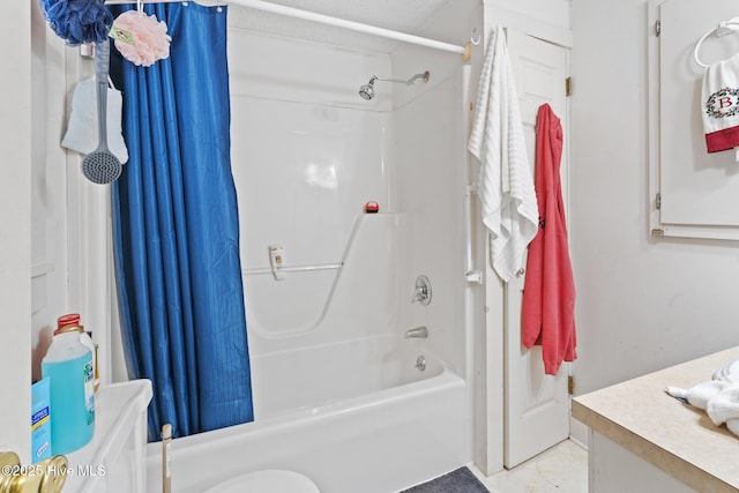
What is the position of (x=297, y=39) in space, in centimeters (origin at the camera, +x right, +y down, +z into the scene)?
(-45, -129, 208)

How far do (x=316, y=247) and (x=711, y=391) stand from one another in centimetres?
185

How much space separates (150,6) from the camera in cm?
125

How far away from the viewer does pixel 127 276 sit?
3.84 feet

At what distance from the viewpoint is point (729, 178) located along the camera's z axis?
1.20 m

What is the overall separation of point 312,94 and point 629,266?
78.4 inches

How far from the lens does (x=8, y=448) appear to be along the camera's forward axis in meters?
0.29

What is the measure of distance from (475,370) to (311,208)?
1.35 meters

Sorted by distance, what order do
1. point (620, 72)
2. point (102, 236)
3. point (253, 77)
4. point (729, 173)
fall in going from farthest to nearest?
point (253, 77) → point (620, 72) → point (729, 173) → point (102, 236)

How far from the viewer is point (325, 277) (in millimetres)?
2186

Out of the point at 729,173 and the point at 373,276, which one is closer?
the point at 729,173

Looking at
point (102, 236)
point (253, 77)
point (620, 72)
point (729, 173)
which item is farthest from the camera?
point (253, 77)

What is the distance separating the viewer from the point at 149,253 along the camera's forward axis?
3.87 ft

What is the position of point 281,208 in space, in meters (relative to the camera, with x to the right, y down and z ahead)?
(-0.55, -0.24, 2.09)

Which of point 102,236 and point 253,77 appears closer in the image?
point 102,236

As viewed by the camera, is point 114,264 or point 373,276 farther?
point 373,276

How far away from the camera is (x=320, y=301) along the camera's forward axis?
7.08ft

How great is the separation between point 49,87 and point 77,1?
24 centimetres

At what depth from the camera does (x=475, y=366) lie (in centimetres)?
163

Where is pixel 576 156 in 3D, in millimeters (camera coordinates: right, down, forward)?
(1098, -477, 1769)

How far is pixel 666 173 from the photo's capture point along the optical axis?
138 centimetres

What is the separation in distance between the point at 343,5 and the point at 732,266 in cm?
207

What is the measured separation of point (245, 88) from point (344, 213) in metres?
0.95
